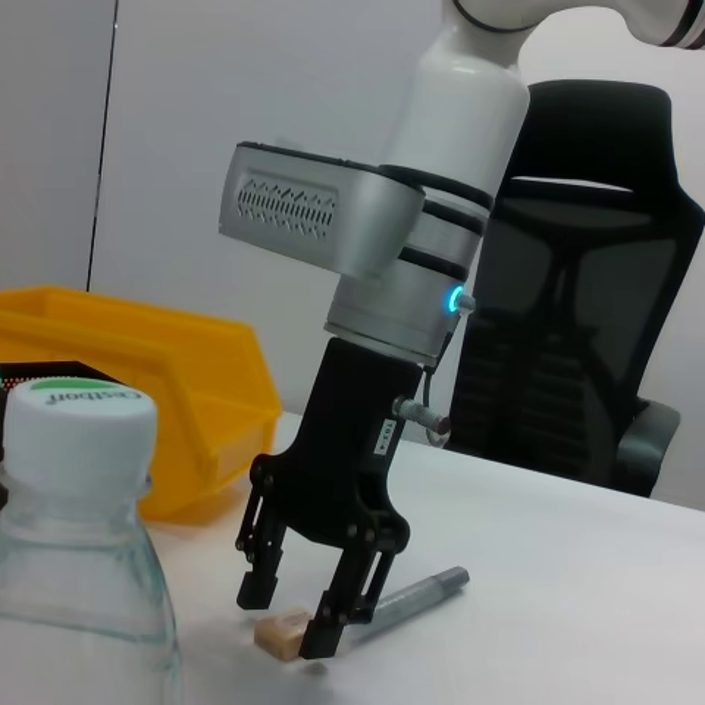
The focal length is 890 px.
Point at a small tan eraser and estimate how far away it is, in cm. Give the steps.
Pixel: (279, 633)
Endpoints: (254, 624), (302, 638)
Apparent size = sqrt((302 - 254)^2 + (638 - 624)^2) = 50 px
Actual size ≈ 2.5 cm
Depth = focal length * actual size / apparent size = 890 * 2.5 / 50 = 44.5 cm
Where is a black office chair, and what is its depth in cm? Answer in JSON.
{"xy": [591, 278], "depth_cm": 172.7}
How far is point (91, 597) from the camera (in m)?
0.184
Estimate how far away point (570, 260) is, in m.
1.758
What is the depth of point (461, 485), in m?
0.745
